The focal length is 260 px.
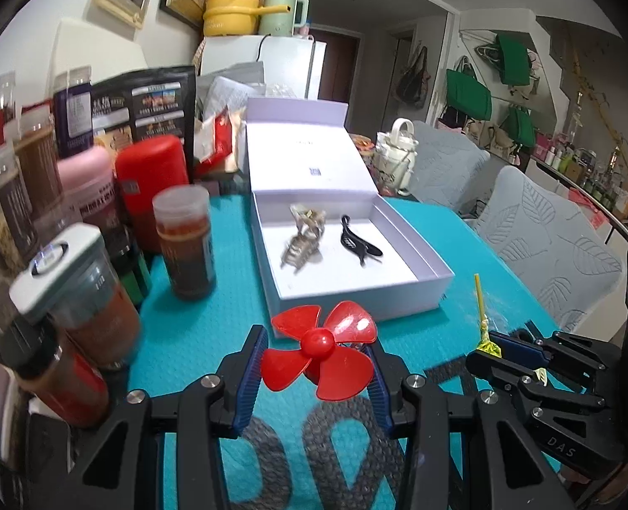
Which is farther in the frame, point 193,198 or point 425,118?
point 425,118

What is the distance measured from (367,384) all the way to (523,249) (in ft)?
2.096

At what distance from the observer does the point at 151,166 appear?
256mm

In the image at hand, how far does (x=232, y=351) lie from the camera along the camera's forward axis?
230 mm

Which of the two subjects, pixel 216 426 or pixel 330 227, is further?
pixel 330 227

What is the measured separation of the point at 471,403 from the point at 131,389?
26.1cm

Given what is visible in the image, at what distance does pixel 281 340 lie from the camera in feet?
0.821

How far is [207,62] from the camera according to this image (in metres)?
0.762

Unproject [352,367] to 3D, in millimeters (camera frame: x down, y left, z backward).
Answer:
(44, -15, -93)

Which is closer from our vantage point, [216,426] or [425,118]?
[216,426]

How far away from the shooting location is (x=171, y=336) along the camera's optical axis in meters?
0.229

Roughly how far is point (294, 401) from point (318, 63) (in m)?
1.153

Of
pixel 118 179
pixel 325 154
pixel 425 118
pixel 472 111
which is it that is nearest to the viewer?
pixel 118 179

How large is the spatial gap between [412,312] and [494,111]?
2523 millimetres

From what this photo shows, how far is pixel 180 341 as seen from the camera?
227 mm

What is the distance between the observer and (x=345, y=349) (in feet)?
0.326

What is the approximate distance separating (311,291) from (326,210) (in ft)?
0.579

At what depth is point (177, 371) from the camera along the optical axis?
0.200 meters

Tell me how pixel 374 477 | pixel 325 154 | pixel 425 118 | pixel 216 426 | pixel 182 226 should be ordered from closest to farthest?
pixel 216 426 → pixel 374 477 → pixel 182 226 → pixel 325 154 → pixel 425 118

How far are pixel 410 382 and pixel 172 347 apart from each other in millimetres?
232

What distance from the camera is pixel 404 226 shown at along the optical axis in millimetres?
385

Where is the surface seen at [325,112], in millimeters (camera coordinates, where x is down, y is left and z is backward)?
(-320, -27, -513)

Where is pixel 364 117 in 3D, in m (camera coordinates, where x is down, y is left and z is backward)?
(-1.927, -0.713, -3.181)
